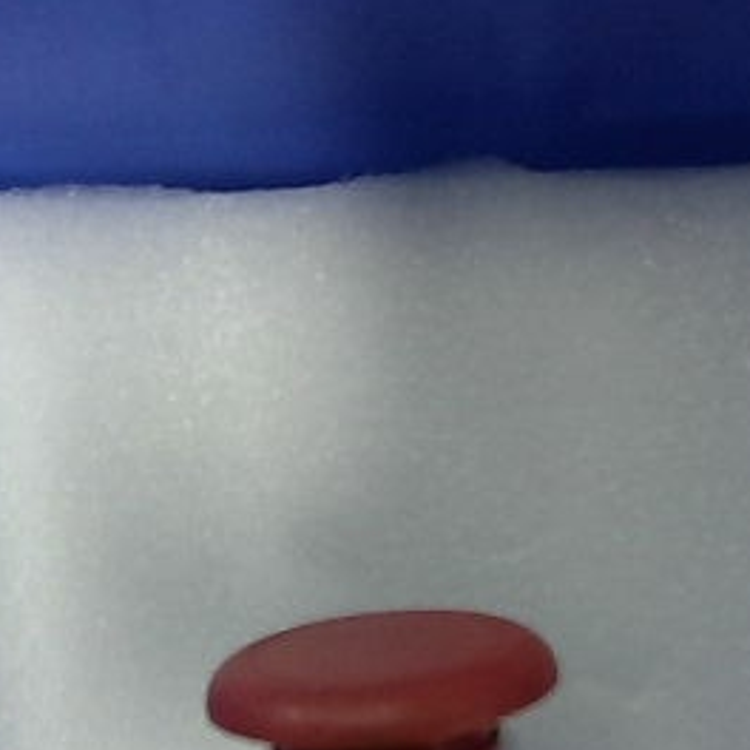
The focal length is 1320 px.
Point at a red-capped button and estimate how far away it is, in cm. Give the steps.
Location: (382, 686)
Opposite edges: (208, 700), (541, 700)
Span in pixels = 541 − 208 = 333 px
Physical span ≈ 3.9 cm
Distance = focal length × physical span / span in pixels = 1320 × 3.9 / 333 = 15.5 cm
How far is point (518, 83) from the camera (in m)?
0.179
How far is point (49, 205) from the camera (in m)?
0.195
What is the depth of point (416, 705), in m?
0.148
